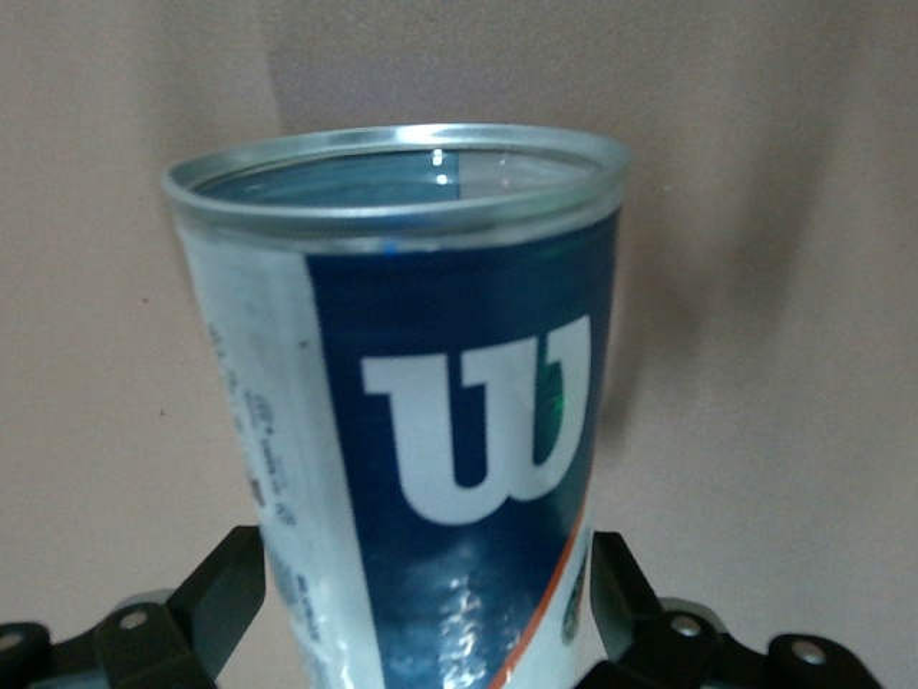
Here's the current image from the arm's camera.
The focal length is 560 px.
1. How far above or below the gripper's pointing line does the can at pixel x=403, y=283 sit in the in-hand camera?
Should be 7.9 cm up.
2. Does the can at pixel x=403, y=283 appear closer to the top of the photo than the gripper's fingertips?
Yes.
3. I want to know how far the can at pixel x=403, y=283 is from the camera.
Depth: 8.7 cm.
